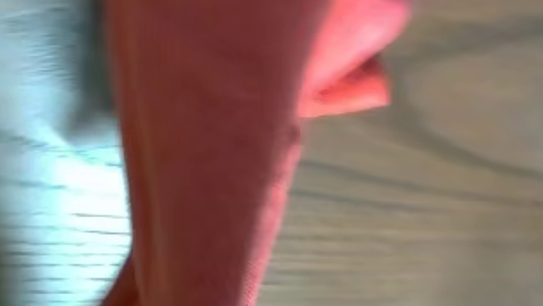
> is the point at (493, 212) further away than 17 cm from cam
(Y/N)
Y
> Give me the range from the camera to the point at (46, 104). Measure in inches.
6.7 in
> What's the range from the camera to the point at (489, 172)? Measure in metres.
0.255 m
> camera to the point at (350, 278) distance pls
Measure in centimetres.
26.3 cm
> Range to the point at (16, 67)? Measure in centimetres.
16.2 cm
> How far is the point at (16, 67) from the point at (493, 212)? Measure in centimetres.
21.2 cm
